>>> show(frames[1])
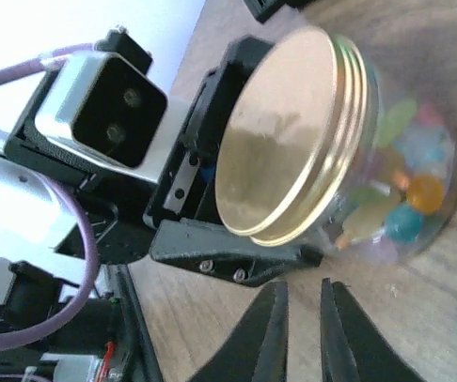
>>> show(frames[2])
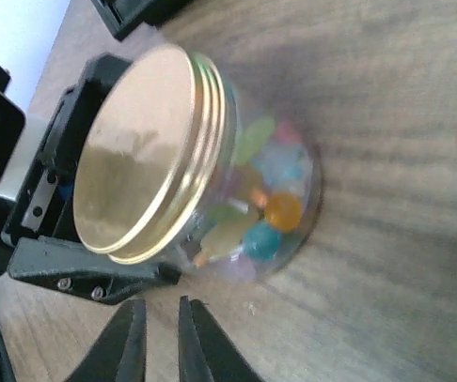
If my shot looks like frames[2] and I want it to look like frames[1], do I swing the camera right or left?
left
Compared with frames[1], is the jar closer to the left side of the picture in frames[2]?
yes
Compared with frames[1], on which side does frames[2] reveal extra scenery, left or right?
right
